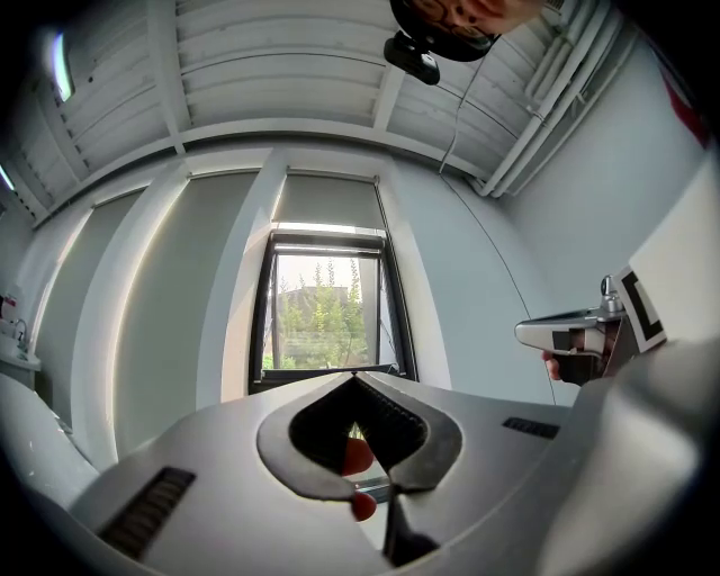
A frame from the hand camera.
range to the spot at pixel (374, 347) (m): 1.146
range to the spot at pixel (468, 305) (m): 0.718
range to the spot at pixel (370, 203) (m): 1.229
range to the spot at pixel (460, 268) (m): 0.818
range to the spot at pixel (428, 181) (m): 1.231
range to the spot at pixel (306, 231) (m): 1.002
